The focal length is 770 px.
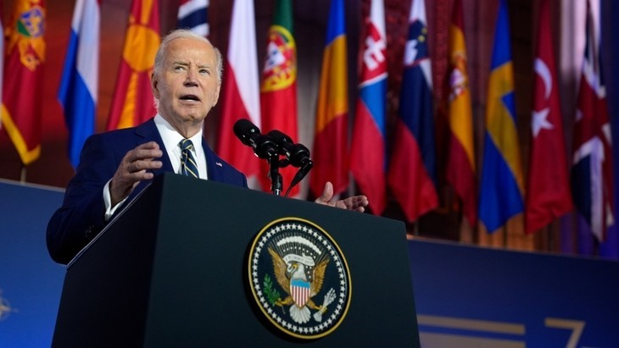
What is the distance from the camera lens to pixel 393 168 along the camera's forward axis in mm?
6082

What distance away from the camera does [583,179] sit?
20.8 ft

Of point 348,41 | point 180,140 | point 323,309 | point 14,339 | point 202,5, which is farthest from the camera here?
point 348,41

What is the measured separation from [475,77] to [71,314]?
5.83 metres

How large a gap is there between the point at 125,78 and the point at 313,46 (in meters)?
1.91

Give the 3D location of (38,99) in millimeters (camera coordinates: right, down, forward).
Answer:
(-1756, -484, 5008)

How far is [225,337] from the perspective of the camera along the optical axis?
1350 mm

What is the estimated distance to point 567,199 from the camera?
628 cm

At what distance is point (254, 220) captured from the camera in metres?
1.45

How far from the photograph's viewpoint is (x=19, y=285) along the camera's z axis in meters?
4.52

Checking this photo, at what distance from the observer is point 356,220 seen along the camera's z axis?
162 cm

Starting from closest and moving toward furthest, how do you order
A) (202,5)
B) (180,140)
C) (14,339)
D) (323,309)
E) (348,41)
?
1. (323,309)
2. (180,140)
3. (14,339)
4. (202,5)
5. (348,41)

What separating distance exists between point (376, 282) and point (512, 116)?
16.8 ft

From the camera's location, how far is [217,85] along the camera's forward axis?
8.00 ft

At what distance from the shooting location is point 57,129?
17.6 ft

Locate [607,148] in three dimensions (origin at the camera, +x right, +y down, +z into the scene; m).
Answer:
(2.50, -0.21, 6.49)

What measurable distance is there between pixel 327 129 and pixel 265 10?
1.22 metres

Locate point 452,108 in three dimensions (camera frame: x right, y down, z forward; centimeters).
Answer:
(117, -53, 631)

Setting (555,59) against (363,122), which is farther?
(555,59)

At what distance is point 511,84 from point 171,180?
5.52 metres

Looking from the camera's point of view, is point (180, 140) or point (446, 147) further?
point (446, 147)

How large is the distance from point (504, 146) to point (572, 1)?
184 centimetres

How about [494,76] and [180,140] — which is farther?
[494,76]
